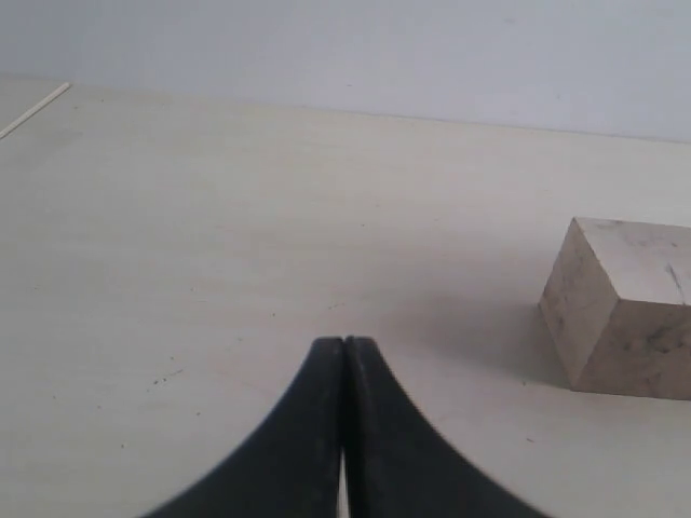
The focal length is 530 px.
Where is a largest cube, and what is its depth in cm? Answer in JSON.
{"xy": [624, 304], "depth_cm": 28.4}
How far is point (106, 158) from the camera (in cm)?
53.4
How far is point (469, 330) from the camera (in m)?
0.36
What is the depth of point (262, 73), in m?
0.65
